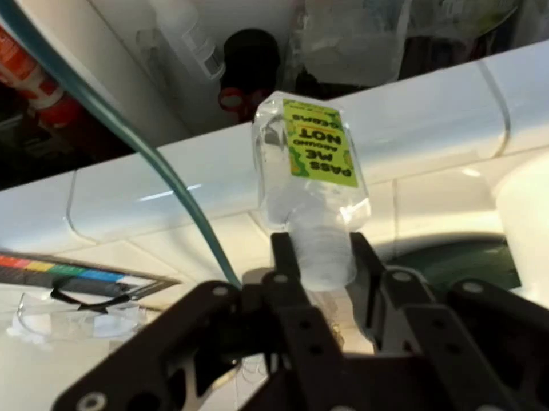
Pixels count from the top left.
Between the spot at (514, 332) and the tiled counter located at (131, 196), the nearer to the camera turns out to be the spot at (514, 332).
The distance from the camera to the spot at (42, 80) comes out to 14.3 inches.
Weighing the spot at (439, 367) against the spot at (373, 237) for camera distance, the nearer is the spot at (439, 367).
